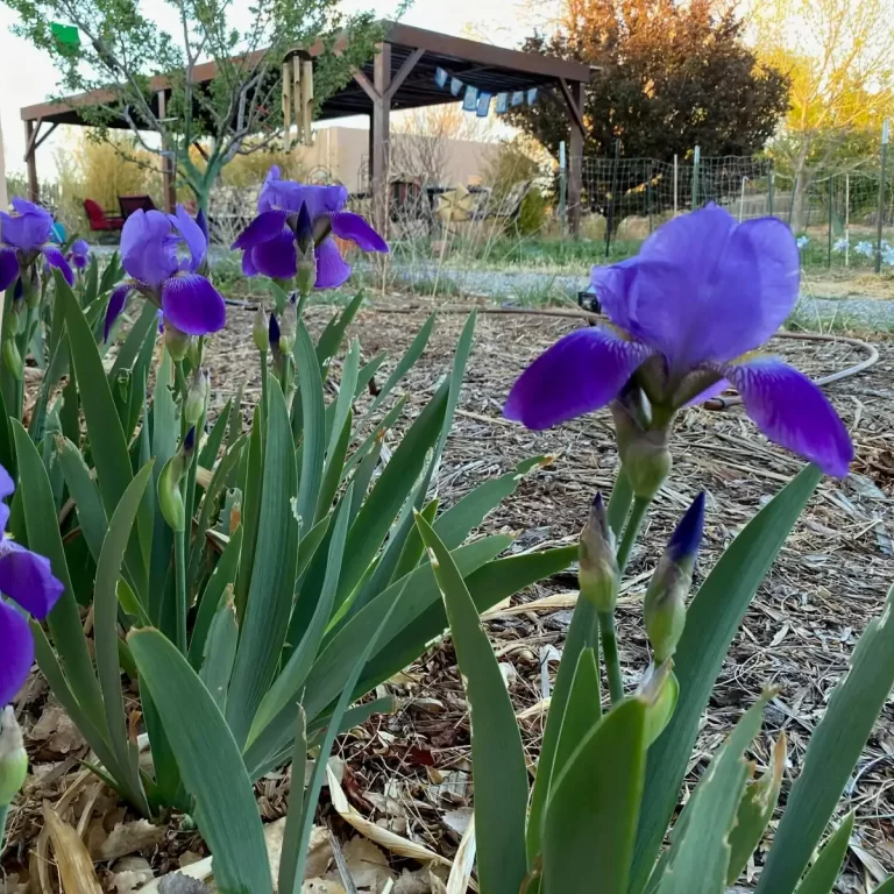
Between pixel (793, 692) and the iris bud near (673, 584), the greater distance from the camera belongs to pixel (793, 692).
Of pixel (41, 749) and pixel (772, 267), the camera is farther from pixel (41, 749).
As the crow flies, the iris bud near (673, 584) to pixel (772, 267) is 12.0 cm.
The depth at pixel (884, 636) is 41.4 cm.
Between pixel (41, 749) and pixel (884, 636), the distance is 35.7 cm.
